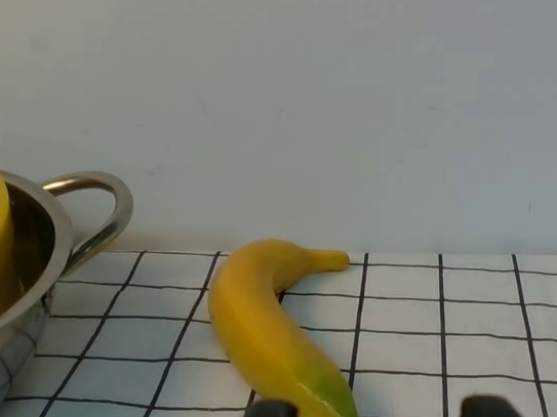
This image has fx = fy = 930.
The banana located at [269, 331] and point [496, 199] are 8.1 inches apart.
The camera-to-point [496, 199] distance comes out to 23.4 inches.
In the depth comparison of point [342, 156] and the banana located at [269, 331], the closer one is the banana located at [269, 331].
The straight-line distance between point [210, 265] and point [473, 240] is 6.8 inches.
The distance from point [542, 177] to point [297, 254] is 6.5 inches.
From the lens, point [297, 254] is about 22.4 inches away.
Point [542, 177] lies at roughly 23.0 inches from the camera.
